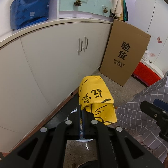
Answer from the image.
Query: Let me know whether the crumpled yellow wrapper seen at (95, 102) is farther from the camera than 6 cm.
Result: Yes
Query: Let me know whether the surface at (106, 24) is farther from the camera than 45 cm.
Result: Yes
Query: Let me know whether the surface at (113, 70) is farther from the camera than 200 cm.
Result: No
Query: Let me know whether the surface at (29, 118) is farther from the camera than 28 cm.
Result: Yes
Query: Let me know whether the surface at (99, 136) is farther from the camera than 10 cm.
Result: No
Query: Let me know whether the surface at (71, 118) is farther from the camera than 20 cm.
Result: No
